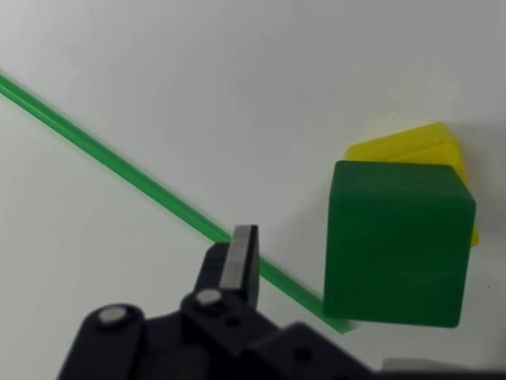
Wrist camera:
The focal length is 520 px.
the way the cubic green block at (403, 205) has to move sideways to be horizontally centred in the shot: left.
Sliding the cubic green block at (403, 205) over to the yellow block at (420, 146) would move it in the image in this vertical direction: up.
